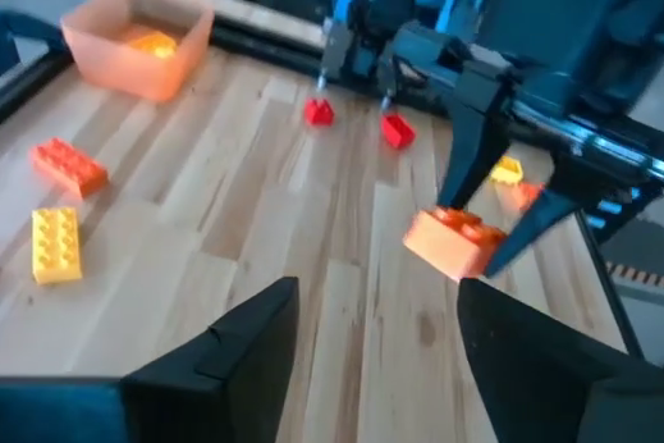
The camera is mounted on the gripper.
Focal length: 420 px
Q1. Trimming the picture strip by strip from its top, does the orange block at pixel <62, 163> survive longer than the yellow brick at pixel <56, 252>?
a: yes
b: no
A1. b

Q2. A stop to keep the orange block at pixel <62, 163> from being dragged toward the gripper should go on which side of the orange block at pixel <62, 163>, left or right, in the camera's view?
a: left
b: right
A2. b

